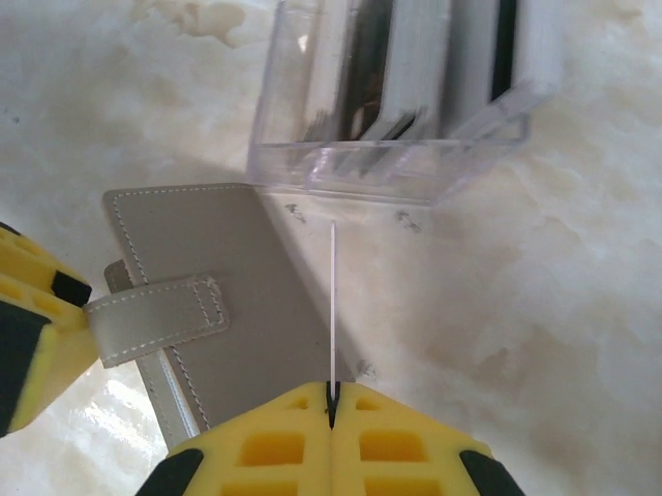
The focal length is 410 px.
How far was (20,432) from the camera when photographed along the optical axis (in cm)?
19.5

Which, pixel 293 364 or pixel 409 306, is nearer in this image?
pixel 293 364

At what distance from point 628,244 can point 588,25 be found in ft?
0.374

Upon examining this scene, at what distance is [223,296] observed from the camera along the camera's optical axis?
15.3 cm

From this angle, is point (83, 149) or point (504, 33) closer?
point (504, 33)

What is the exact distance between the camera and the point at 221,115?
0.219 meters

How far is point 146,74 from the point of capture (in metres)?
0.231

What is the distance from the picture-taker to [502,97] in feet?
0.415

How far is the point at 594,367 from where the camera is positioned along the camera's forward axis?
0.170 metres

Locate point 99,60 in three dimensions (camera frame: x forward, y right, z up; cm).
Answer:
(23.7, -13.6, 11.3)

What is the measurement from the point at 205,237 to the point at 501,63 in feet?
0.406

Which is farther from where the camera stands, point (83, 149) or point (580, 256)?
point (83, 149)

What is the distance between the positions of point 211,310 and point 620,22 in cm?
23.8

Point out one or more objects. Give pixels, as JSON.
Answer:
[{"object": "clear tray", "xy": [383, 165]}]

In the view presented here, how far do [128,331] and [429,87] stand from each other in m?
0.125

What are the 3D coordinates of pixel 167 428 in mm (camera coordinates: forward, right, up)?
(183, -74, -80)

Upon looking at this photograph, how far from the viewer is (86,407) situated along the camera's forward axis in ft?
0.635

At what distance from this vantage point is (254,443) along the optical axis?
0.070 metres
